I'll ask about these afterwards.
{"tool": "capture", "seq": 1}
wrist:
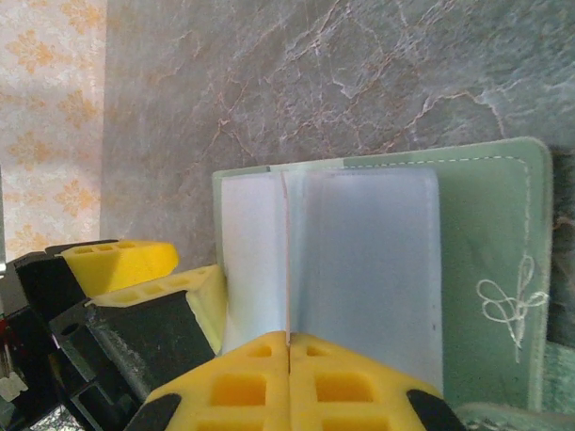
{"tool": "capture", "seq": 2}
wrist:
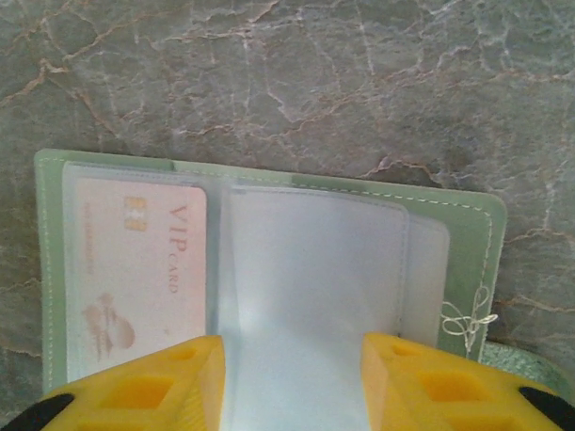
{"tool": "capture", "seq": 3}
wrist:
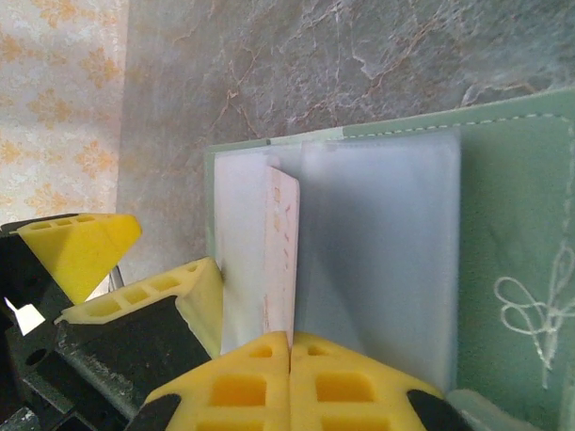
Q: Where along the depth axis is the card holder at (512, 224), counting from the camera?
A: 6.7 centimeters
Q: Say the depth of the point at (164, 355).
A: 12.9 centimeters
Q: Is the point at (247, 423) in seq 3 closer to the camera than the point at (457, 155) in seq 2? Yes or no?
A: yes
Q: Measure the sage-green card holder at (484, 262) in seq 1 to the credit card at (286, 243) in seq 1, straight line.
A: 7.5 centimeters
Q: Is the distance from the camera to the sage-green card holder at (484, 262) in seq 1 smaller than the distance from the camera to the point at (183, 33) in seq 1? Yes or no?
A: yes
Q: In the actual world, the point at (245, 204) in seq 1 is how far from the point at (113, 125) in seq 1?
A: 40.3 centimeters
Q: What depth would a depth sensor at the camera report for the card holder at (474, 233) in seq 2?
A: 10.0 centimeters
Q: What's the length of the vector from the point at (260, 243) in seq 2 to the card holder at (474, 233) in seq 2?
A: 6.2 centimeters
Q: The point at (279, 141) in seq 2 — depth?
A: 11.5 centimeters
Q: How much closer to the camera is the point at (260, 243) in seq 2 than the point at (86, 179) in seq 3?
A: 47.0 centimeters
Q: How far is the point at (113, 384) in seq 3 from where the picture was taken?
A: 11.7 centimeters
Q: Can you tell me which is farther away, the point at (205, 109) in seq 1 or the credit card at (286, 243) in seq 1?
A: the point at (205, 109) in seq 1
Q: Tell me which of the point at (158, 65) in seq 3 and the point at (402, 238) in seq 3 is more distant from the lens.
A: the point at (158, 65) in seq 3
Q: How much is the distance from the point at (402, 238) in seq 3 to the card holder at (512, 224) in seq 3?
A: 2.3 centimeters
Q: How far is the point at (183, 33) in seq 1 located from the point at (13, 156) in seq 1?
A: 42.7 centimeters
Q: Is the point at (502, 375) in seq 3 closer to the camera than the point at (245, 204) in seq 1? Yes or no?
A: yes
